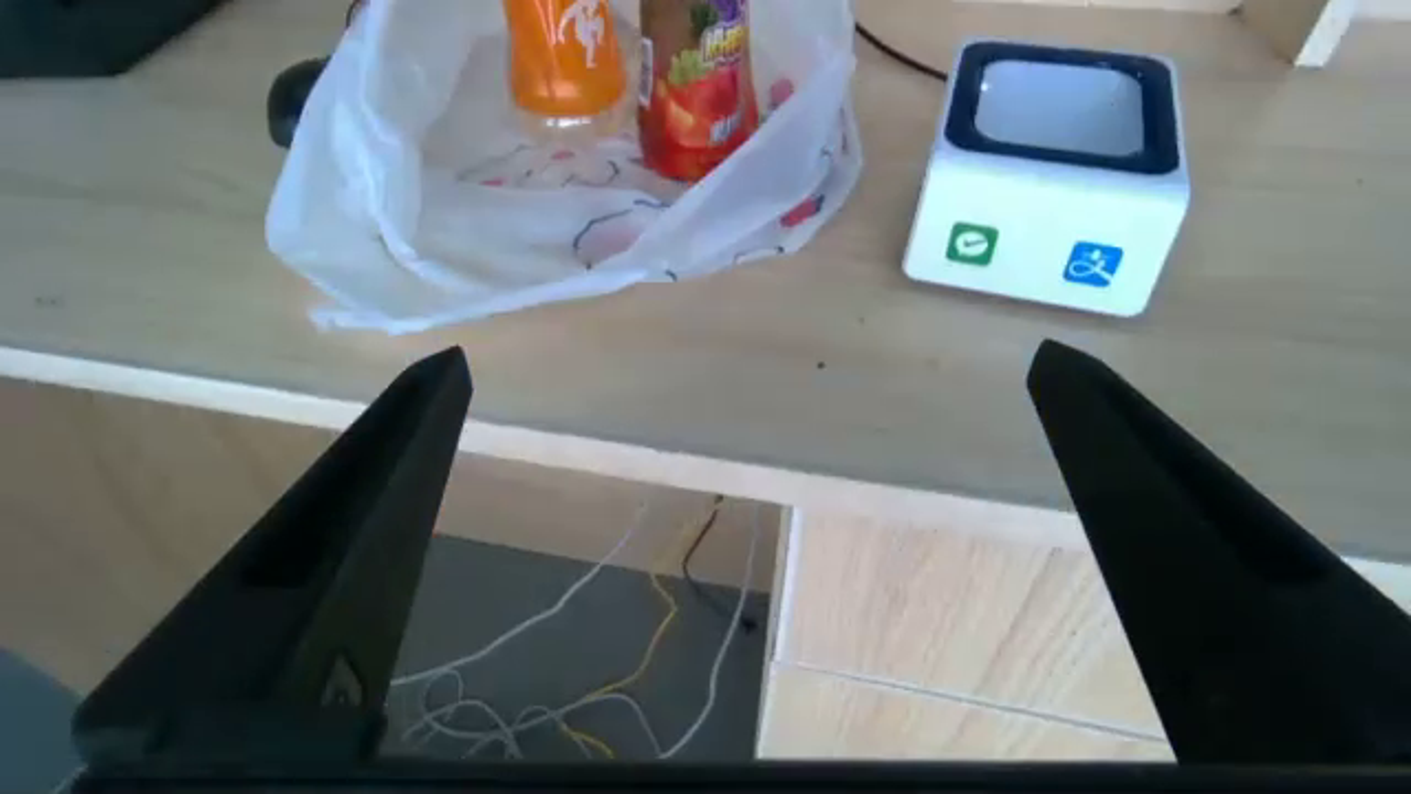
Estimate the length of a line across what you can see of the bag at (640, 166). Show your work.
Real span ≈ 27.4 cm
Opposite edges: (285, 166), (860, 166)
Apparent span = 860 - 285 = 575 px
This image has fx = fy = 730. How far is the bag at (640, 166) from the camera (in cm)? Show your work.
Distance from the camera = focal length · real span / apparent span = 730 · 27.4 / 575 = 34.8 cm
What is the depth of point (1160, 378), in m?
0.29
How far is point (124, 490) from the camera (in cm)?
83.8
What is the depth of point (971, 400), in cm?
28.0
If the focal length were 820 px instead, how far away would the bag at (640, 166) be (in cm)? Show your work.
Distance from the camera = focal length · real span / apparent span = 820 · 27.4 / 575 = 39.1 cm
